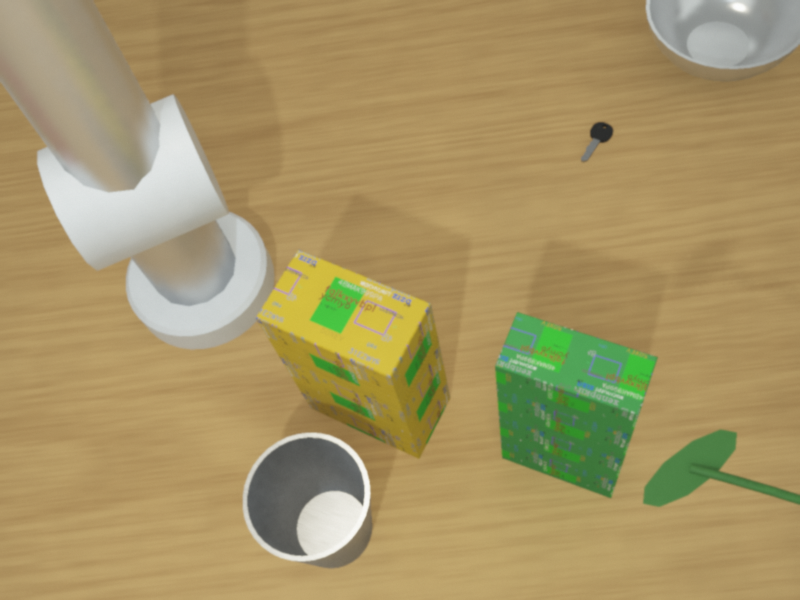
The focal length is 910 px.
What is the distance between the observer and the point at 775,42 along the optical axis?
2.715 ft

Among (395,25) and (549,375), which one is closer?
(549,375)

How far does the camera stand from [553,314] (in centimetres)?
74.9

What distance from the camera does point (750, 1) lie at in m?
0.850

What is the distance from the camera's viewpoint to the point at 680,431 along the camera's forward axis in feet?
2.273

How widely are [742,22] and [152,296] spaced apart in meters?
0.595

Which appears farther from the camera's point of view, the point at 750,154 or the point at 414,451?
the point at 750,154

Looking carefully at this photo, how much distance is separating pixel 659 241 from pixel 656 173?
0.069 meters

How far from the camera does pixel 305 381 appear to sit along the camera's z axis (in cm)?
66.8

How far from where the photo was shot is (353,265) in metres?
0.793

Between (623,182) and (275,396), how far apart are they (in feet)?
1.158

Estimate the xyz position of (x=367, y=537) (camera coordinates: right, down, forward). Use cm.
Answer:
(-2.4, 17.2, 66.0)

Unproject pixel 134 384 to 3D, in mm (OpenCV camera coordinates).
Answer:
(-224, 71, 767)

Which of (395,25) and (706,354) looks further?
(395,25)

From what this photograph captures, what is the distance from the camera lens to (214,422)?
0.743 m

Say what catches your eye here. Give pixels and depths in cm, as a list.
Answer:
- cup (310,501): 69.9 cm

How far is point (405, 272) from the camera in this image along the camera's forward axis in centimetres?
78.4

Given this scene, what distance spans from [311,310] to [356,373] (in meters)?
0.050
